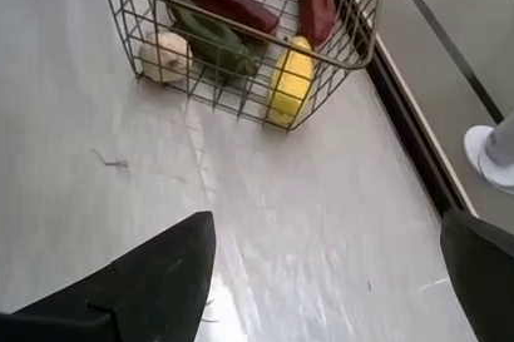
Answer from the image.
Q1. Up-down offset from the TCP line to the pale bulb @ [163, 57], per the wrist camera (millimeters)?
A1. 14 mm up.

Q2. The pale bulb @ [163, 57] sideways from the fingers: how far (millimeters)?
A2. 127 mm left.

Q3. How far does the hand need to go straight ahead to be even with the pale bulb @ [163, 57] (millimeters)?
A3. Approximately 289 mm.

